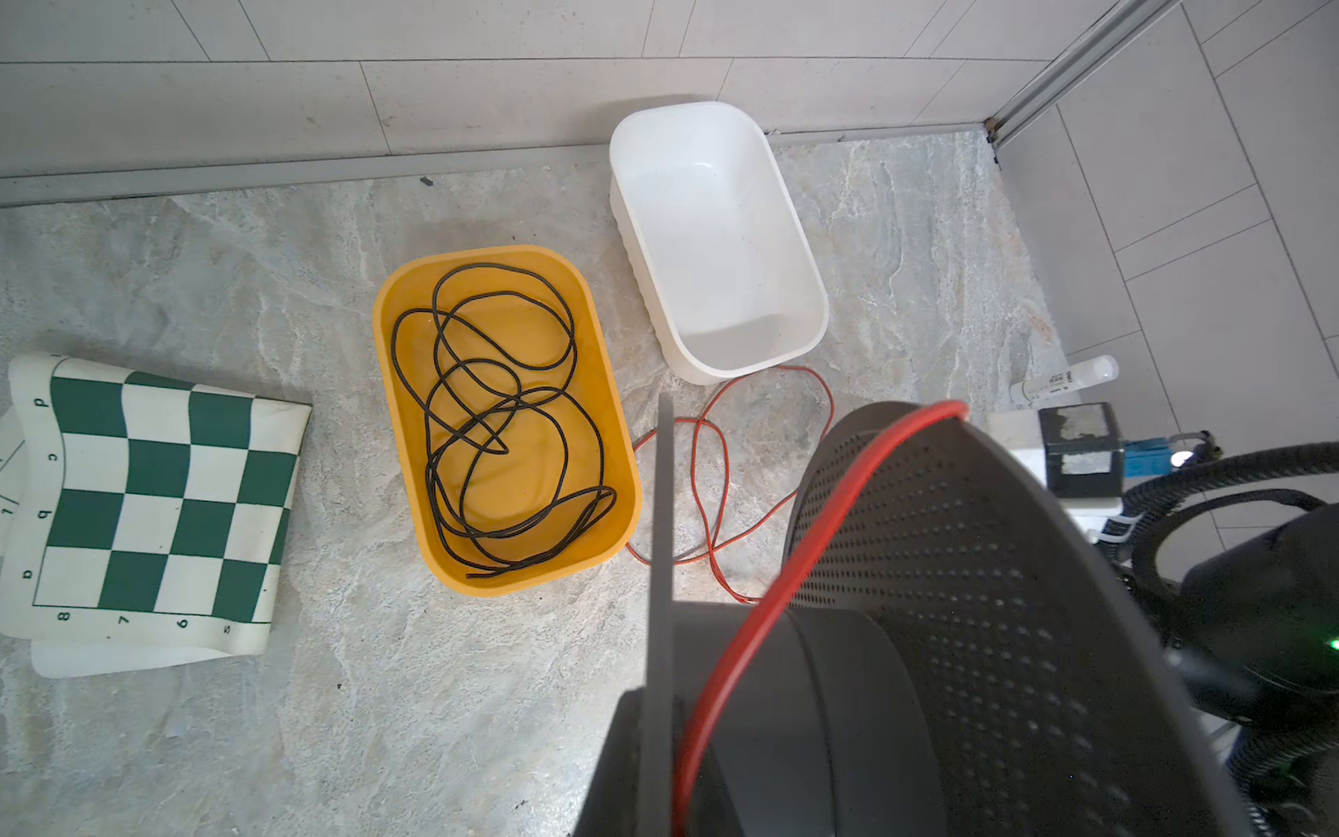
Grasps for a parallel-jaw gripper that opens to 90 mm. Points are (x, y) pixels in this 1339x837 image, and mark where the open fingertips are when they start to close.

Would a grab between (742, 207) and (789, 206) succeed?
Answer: Yes

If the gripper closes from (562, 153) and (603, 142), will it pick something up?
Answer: No

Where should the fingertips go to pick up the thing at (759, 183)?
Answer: [[619, 282], [660, 269]]

